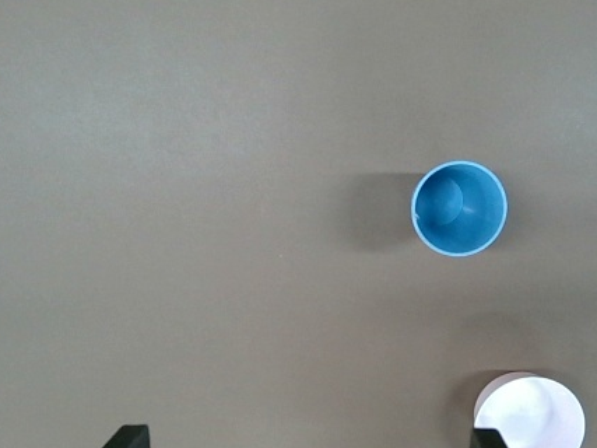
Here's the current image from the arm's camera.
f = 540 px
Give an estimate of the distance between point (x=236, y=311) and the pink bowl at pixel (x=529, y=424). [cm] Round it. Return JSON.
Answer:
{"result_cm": 35}
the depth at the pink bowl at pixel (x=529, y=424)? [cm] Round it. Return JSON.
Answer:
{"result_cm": 58}
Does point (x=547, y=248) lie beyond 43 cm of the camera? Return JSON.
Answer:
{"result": true}
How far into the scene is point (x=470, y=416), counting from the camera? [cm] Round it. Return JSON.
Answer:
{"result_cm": 59}
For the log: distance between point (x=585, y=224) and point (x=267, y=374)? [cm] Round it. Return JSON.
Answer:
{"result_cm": 39}
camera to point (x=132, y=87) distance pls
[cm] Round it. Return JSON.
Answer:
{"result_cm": 58}
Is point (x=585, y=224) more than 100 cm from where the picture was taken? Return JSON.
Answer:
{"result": false}
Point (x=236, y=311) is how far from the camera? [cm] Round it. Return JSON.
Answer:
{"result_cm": 60}
